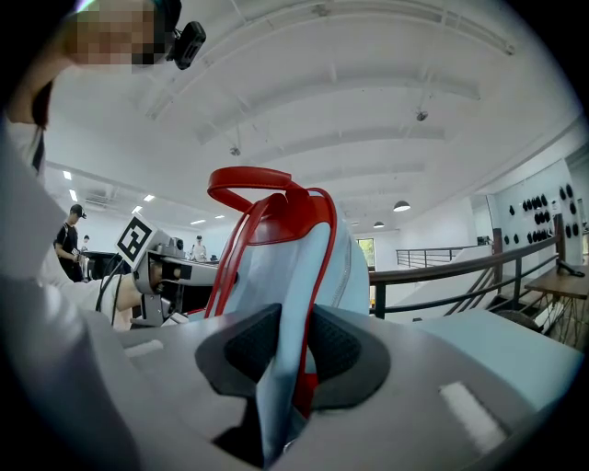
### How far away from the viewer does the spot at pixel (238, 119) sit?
222 cm

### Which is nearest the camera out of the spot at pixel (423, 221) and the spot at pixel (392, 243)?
the spot at pixel (423, 221)

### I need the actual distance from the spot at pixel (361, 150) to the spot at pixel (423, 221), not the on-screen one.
395 cm

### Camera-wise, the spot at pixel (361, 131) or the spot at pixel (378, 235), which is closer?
the spot at pixel (361, 131)

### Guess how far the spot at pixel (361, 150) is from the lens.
337 cm

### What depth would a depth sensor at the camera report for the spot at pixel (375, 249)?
782 cm

